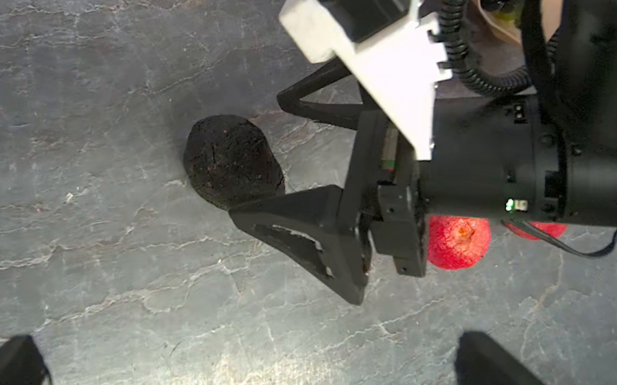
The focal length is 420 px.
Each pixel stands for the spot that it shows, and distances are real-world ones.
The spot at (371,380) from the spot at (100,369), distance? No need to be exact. roughly 21 cm
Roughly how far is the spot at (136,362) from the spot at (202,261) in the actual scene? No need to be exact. roughly 7 cm
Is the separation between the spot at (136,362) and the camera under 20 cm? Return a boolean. false
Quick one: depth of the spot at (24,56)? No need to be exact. roughly 24 cm
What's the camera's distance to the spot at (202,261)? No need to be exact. roughly 30 cm
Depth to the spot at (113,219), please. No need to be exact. roughly 27 cm
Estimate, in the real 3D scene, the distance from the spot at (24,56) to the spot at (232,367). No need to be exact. roughly 25 cm
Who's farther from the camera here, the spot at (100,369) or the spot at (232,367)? the spot at (232,367)
